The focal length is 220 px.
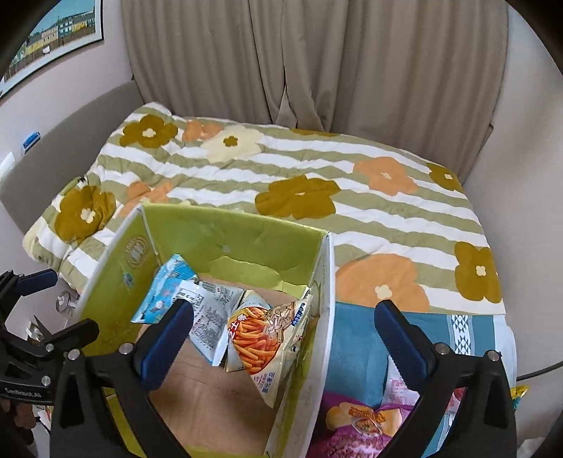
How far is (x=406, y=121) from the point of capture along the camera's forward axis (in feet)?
2.98

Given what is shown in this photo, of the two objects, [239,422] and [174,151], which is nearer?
[239,422]

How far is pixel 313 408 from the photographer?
0.12 m

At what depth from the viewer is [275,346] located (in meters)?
0.19

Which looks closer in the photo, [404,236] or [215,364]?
[215,364]

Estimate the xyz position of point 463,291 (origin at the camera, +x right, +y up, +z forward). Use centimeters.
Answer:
(55.7, -15.6, 47.9)

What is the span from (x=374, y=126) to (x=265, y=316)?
1.15 metres

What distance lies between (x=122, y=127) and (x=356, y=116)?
122.1 centimetres

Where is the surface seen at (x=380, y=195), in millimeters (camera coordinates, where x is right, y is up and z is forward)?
(359, 165, 723)

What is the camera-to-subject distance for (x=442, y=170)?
868 millimetres

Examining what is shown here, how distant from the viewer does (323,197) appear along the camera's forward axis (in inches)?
27.26

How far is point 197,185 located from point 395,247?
70.9 cm

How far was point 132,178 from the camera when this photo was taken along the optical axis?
2.210 ft

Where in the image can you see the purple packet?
[355, 423]

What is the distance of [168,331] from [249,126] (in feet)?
3.45

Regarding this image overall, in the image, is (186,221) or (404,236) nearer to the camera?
(186,221)

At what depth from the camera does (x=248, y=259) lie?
0.28m

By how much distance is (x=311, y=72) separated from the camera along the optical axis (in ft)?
2.62
